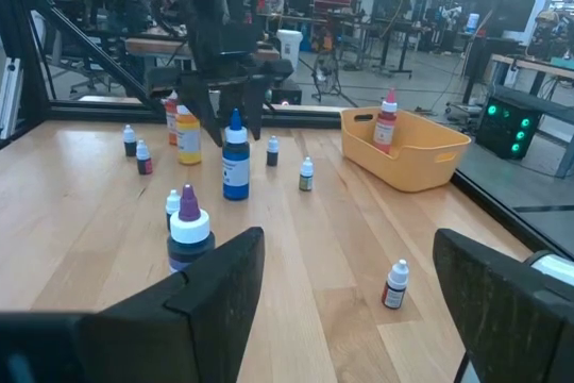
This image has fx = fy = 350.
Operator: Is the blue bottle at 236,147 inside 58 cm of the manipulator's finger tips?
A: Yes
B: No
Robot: A
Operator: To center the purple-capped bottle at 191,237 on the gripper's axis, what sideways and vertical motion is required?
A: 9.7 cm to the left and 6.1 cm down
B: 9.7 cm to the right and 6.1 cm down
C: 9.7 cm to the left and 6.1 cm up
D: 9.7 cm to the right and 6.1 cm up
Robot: A
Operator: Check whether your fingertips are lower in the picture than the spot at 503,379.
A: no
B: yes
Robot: A
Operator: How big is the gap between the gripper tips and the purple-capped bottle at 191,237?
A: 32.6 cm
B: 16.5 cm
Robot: B
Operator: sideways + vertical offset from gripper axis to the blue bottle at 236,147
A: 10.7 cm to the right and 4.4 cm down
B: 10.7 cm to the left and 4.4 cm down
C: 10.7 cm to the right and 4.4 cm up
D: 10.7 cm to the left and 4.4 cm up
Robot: B
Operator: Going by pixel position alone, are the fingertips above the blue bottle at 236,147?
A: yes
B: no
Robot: B
